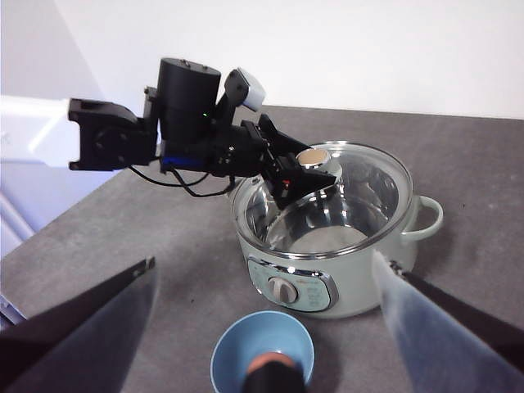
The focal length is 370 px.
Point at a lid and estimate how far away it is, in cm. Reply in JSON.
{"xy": [337, 220], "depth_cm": 59.3}
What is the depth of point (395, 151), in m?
0.750
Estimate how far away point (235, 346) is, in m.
0.452
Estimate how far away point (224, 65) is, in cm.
102.9
